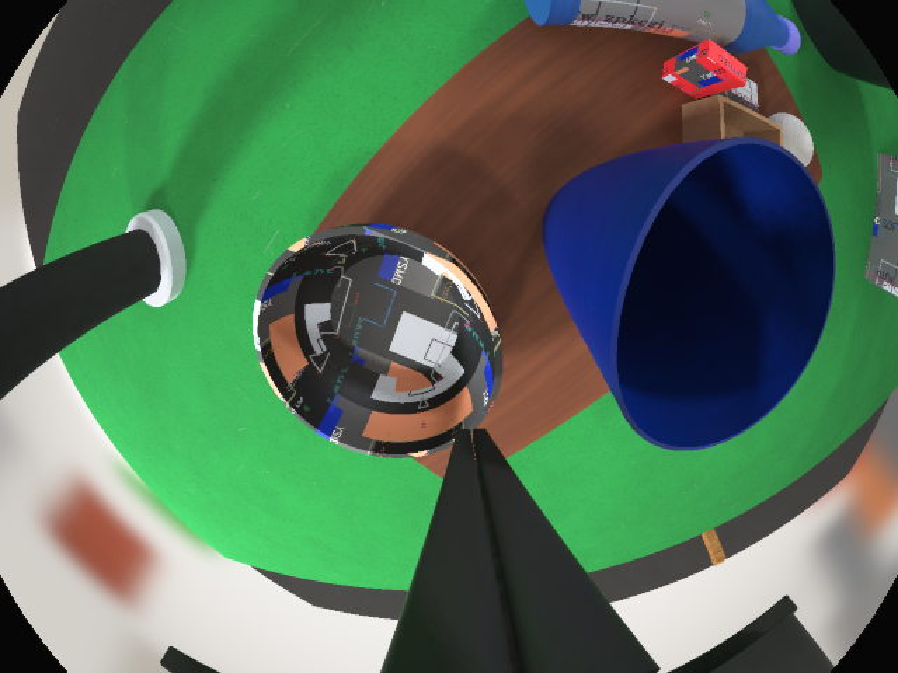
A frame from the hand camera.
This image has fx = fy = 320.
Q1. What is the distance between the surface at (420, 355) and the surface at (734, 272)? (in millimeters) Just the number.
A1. 187

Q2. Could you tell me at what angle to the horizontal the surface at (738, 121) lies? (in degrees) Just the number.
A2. 89

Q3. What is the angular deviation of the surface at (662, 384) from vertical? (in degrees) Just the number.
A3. 1

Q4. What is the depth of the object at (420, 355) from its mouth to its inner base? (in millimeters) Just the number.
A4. 54

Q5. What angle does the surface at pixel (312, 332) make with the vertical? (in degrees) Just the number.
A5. 34

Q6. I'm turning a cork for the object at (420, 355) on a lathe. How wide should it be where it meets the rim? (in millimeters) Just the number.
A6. 129

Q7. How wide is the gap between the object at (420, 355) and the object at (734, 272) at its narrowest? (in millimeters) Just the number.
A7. 30

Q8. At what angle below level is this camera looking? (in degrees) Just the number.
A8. 63

